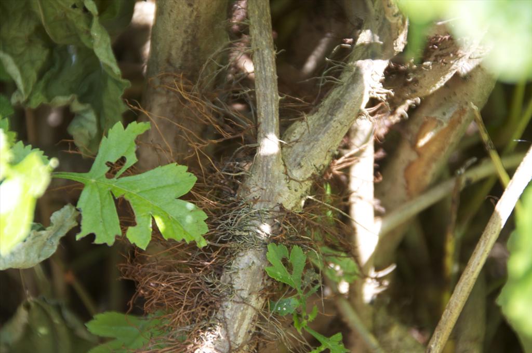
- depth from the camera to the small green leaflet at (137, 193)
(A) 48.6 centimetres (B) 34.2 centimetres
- (B) 34.2 centimetres
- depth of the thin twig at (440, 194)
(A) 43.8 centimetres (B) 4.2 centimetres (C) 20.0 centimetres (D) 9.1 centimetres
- (A) 43.8 centimetres
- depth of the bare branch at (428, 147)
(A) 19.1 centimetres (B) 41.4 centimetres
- (B) 41.4 centimetres
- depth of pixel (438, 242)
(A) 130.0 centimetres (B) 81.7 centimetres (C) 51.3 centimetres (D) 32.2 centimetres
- (C) 51.3 centimetres
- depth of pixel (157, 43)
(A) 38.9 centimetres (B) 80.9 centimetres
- (A) 38.9 centimetres
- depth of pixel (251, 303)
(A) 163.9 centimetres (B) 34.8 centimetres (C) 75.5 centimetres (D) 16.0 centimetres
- (B) 34.8 centimetres
